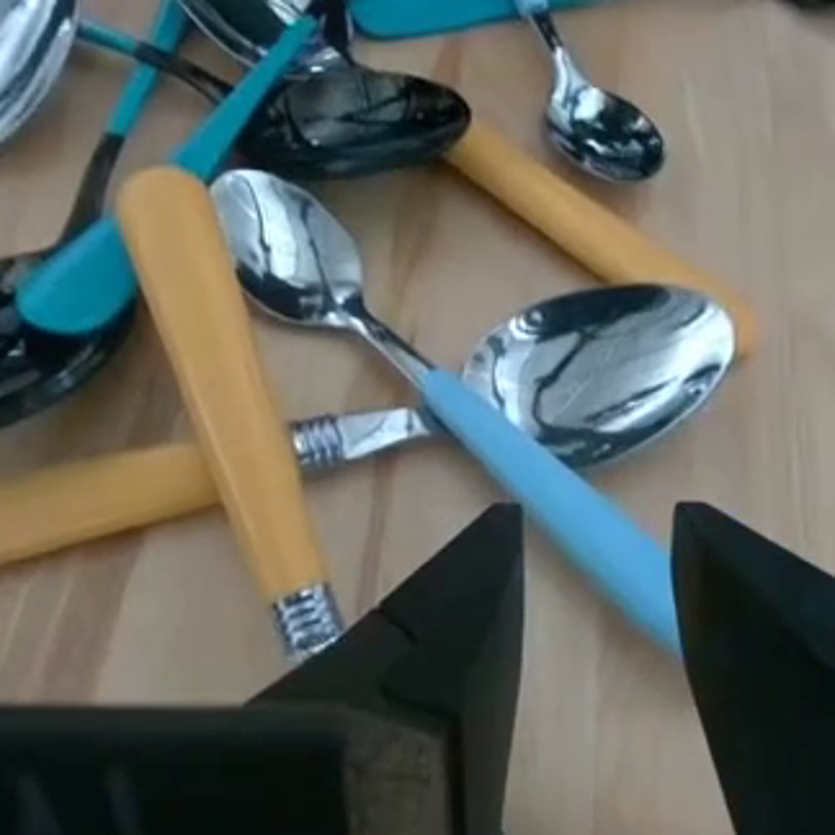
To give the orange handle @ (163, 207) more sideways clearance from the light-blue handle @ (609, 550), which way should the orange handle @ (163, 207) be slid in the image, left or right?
left
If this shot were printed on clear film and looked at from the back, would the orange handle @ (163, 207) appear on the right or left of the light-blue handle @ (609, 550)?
right
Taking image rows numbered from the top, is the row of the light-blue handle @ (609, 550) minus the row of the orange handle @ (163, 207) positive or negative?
positive
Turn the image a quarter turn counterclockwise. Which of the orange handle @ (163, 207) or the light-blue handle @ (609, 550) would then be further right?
the light-blue handle
